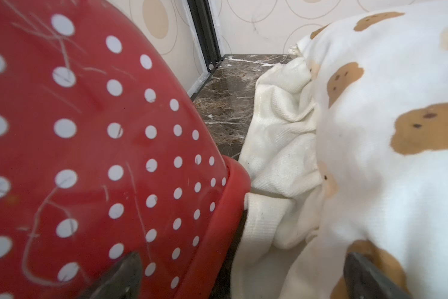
(1) Along the gripper's own up/down axis, how far is the red toaster at (65,155) from the gripper's pointing line? Round it. Write numbers in words.
Solution: up by two inches
(2) Up or down relative to the camera picture to get the arm pointing at the white pillowcase at (426,160)?
Solution: up
(3) From the camera, how far is the white pillowcase at (426,160)? Round it. Write numbers in words.
Solution: four inches
